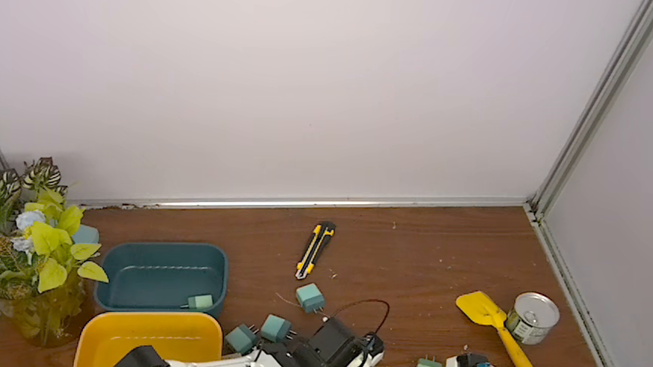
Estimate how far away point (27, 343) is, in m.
1.014
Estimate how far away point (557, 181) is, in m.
1.173
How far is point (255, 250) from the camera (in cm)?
113.9
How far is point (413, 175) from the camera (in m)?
1.173
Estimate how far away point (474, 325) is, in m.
1.019
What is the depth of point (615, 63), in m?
0.973
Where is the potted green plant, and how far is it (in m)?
(12, 238), 0.870 m
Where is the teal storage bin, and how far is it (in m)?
(133, 276), 1.100 m
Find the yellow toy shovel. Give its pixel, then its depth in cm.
(474, 305), 104.8 cm
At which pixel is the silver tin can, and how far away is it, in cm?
(533, 314), 97.5 cm
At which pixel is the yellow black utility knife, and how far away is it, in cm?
(322, 231), 115.9 cm
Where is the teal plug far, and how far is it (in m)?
(310, 297), 1.044 m
